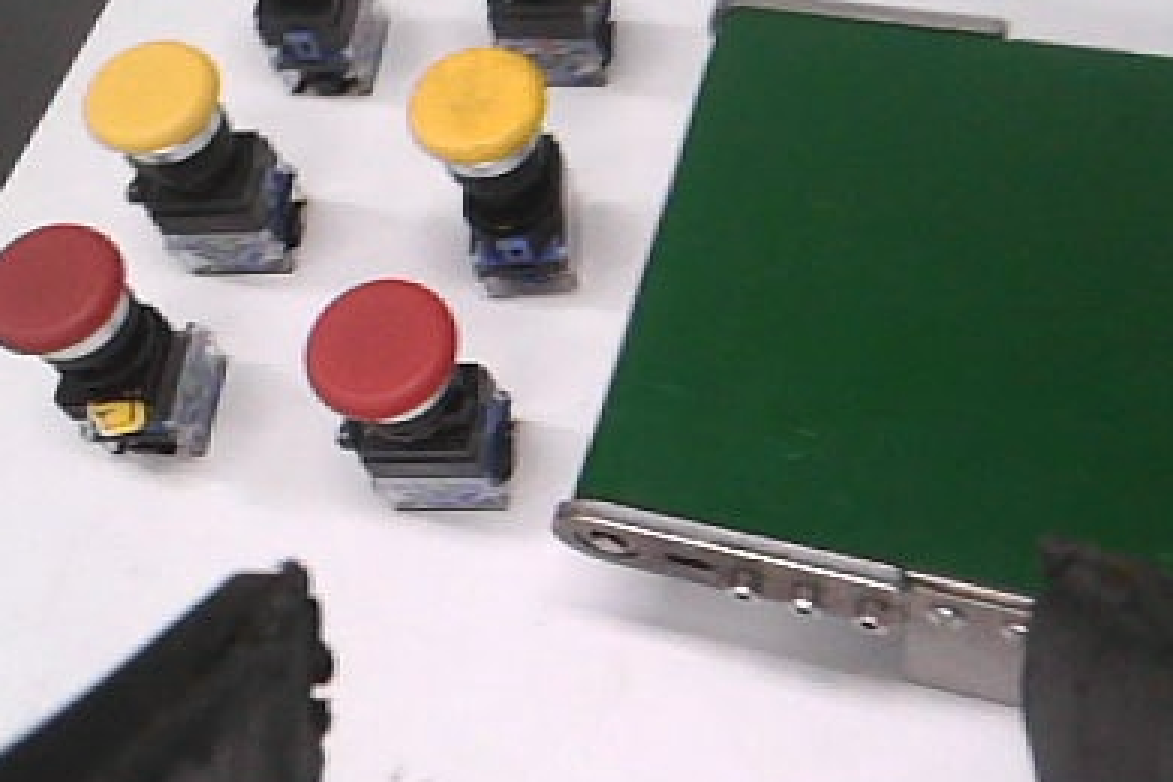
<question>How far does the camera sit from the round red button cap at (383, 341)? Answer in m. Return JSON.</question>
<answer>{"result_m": 0.36}</answer>
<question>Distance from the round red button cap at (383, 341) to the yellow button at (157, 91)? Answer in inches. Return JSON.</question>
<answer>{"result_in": 4}</answer>
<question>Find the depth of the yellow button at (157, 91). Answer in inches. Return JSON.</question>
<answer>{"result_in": 16}</answer>
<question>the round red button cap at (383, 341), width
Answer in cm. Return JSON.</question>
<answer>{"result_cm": 4}</answer>
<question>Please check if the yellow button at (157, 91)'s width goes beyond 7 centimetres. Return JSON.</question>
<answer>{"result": false}</answer>
